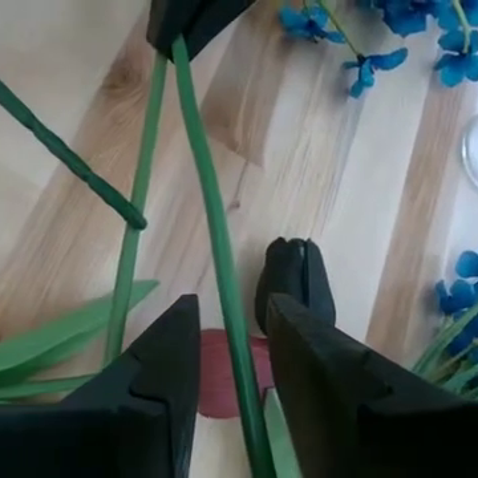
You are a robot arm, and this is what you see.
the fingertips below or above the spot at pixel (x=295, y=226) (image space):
below
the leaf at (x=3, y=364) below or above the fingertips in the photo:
below
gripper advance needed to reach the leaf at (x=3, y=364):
2.9 cm
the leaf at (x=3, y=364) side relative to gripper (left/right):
left
